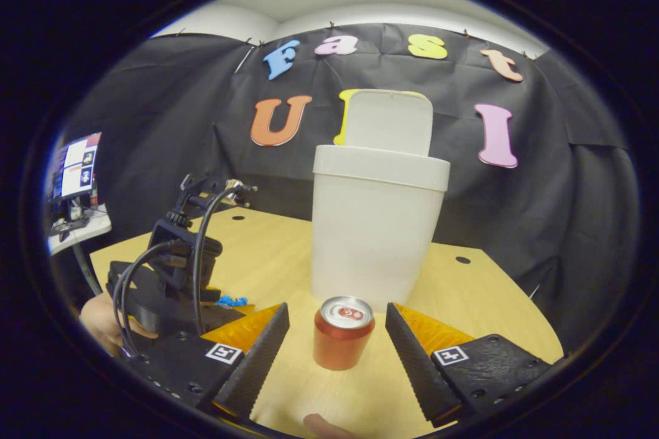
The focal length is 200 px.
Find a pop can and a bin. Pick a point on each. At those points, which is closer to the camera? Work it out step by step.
Pop can: pixel (343, 332), depth ≈ 16.0 cm
Bin: pixel (377, 224), depth ≈ 27.6 cm
Depths: 16.0 < 27.6
Closer: pop can
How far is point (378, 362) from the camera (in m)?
0.209
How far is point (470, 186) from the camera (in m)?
0.609
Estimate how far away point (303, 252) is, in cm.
54.4
